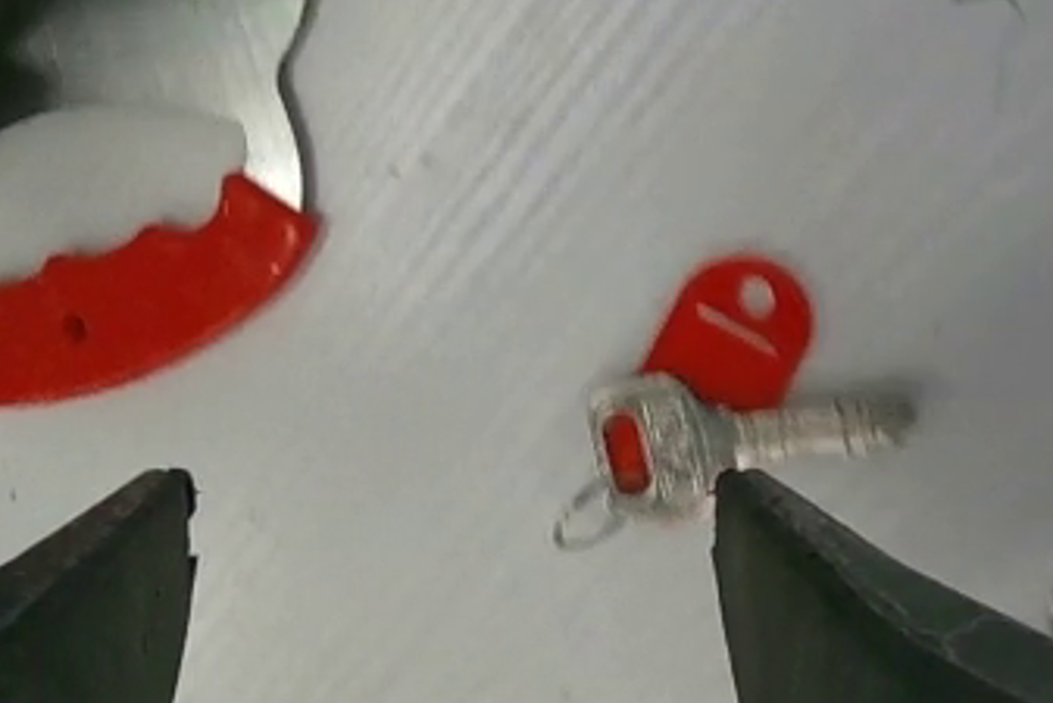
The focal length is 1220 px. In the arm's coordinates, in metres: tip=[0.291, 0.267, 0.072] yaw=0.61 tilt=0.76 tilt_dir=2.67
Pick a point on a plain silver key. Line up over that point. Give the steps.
Plain silver key: at (688, 442)
Going straight down, the gripper lands at: (605, 375)
Offset right in the picture ≈ 0.015 m
Offset up in the picture ≈ -0.009 m
Picture right, in the arm's axes = (cos(yaw), sin(yaw)) = (cos(0.61), sin(0.61)) = (0.820, 0.573)
Picture up, in the arm's axes = (-sin(yaw), cos(yaw)) = (-0.573, 0.820)
Move = offset right × picture right + offset up × picture up = 0.015 × (0.820, 0.573) + (-0.009) × (-0.573, 0.820) = (0.017, 0.001) m
New position = tip + move = (0.291, 0.267) + (0.017, 0.001) = (0.308, 0.268) m
Distance to move = √(0.017² + 0.001²) = 0.017 m
Already lined up (within 0.02 m)? 0.017 < 0.02, so yes
